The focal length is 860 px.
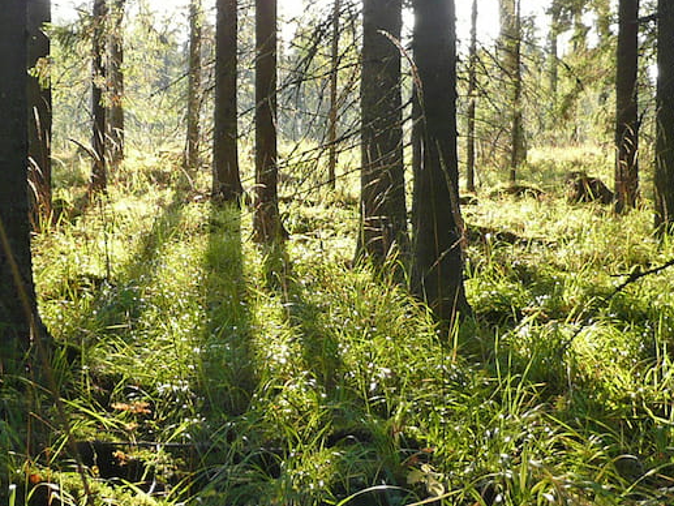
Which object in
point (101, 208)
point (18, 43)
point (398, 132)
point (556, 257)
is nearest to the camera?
point (18, 43)

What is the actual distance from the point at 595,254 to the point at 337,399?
4.67 meters

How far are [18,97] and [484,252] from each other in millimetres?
4739

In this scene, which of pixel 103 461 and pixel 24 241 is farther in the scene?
pixel 24 241

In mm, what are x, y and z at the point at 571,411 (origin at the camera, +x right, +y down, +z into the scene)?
(1114, 762, 4239)

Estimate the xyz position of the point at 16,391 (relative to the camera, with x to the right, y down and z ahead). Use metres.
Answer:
(-1.50, 0.65, 3.87)

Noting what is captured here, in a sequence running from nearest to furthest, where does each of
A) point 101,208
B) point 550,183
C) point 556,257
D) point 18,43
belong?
point 18,43 < point 101,208 < point 556,257 < point 550,183

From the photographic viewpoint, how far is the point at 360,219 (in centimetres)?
657

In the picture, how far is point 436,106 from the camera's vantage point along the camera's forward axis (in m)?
5.66

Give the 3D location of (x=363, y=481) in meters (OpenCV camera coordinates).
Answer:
(0.10, 0.95, 3.56)

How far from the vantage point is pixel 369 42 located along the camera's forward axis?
7.07 metres

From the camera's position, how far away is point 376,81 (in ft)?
22.9

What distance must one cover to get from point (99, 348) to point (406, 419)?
5.76 feet

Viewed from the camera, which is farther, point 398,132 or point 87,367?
point 398,132

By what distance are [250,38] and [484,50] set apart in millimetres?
8454

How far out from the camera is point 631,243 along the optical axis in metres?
8.69

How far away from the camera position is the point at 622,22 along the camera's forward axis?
9.98 metres

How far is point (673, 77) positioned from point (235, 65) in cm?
504

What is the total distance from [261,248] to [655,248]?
3780 mm

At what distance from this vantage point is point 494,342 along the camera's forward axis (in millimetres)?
5015

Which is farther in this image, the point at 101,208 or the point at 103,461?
the point at 101,208

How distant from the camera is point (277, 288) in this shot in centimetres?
625

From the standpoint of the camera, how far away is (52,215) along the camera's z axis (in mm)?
8354
